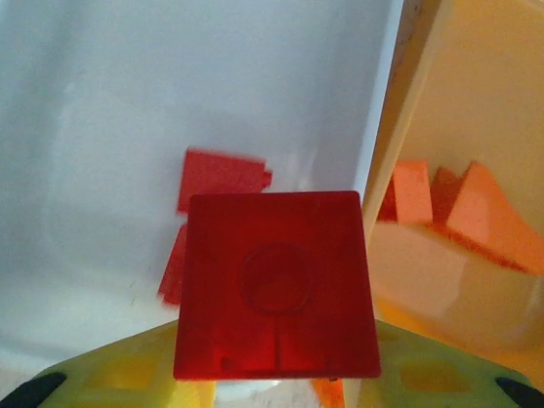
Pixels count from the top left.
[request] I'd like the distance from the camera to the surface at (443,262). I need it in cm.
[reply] 23 centimetres
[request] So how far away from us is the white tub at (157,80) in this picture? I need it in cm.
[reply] 21 centimetres
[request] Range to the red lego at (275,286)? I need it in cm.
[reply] 7 centimetres
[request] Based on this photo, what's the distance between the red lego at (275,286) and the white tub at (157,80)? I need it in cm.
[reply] 17 centimetres
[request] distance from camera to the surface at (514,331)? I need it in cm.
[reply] 23 centimetres
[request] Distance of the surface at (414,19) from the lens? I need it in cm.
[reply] 23 centimetres
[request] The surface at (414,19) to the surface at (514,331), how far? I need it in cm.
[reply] 20 centimetres
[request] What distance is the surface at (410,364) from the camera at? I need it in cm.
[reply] 7 centimetres
